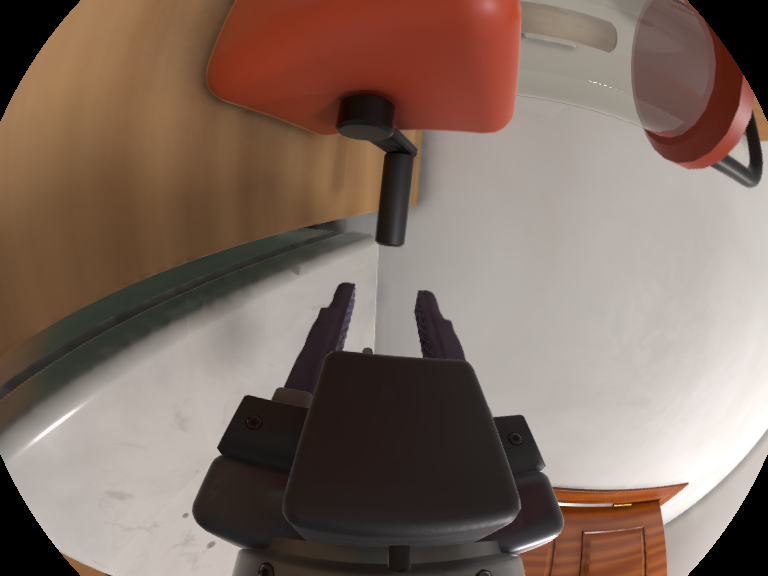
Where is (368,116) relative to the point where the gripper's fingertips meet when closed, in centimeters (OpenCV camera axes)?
(-0.7, -6.9, -9.1)

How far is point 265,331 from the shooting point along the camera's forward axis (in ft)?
0.614

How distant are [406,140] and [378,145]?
0.047ft

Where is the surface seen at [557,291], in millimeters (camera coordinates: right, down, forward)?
(275, 6, 335)

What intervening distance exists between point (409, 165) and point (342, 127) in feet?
0.162

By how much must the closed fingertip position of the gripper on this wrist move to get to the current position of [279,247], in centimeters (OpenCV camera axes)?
(-12.0, -5.3, 10.0)

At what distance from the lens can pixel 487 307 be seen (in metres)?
0.397

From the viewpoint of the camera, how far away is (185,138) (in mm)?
72

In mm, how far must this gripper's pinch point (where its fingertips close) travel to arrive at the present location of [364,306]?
187

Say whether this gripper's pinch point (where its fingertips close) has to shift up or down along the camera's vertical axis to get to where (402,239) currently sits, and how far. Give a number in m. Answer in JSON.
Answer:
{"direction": "up", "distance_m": 0.033}

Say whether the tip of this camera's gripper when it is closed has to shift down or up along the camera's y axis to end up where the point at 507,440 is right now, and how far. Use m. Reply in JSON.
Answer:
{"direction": "down", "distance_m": 0.033}

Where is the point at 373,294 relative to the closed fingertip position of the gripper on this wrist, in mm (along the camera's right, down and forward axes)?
(-17, 3, 204)

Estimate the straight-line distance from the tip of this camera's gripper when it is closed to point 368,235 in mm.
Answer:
192

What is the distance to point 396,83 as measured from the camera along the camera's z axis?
0.220 feet

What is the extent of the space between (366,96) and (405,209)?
65 millimetres

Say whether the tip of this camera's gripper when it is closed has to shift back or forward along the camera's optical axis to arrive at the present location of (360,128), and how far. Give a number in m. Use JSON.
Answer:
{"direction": "back", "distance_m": 0.085}

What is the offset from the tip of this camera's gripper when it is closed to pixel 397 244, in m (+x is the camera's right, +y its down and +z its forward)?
(0.006, -0.030, -0.035)

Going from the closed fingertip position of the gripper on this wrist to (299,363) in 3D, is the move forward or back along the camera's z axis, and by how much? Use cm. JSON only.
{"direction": "back", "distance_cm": 8.1}

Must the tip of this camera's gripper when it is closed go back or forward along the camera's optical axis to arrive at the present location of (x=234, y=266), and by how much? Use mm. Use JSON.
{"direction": "forward", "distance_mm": 45}

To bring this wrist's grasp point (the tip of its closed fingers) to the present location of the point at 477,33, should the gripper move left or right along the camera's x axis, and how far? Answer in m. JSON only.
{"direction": "right", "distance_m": 0.021}
